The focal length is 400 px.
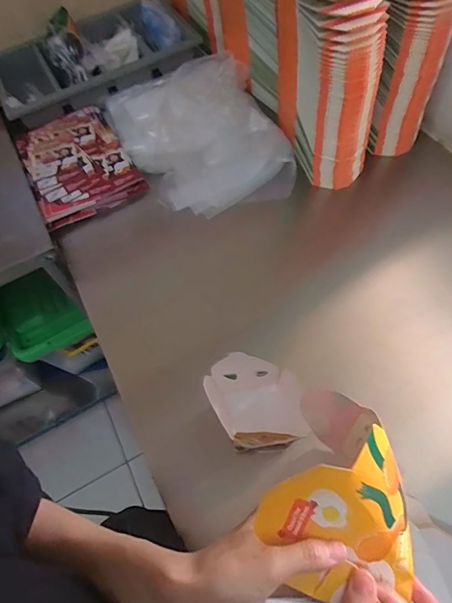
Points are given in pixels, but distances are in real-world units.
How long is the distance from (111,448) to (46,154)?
991 mm

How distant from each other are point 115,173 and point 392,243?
70.3 centimetres

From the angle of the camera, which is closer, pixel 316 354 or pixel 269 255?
pixel 269 255

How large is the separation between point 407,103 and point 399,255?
0.41 metres

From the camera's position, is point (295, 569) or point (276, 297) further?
point (276, 297)

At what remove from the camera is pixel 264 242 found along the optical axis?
1.00 meters

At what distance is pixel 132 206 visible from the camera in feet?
3.00

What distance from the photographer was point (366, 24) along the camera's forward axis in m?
0.57

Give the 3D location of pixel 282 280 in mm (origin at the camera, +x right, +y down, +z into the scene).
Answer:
(157, -59, 1110)

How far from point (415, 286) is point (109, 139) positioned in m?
0.88

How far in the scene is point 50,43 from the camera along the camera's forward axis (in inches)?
39.46

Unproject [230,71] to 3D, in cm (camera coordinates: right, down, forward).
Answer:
(0.9, -43.0, 74.3)

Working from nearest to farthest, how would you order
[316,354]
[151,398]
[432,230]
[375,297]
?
1. [432,230]
2. [375,297]
3. [316,354]
4. [151,398]

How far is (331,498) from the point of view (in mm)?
276

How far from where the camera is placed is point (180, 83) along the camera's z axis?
777mm

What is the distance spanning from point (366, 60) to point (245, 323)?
0.76 metres

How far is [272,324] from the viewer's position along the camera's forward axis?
121.1 centimetres

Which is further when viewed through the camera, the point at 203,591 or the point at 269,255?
the point at 269,255

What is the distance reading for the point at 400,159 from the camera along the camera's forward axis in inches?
34.97

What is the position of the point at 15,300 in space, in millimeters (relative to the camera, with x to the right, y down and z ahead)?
(-607, -4, 1144)

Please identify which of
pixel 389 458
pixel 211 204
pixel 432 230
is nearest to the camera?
pixel 389 458

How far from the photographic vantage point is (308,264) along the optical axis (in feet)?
3.53

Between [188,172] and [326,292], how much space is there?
528 millimetres
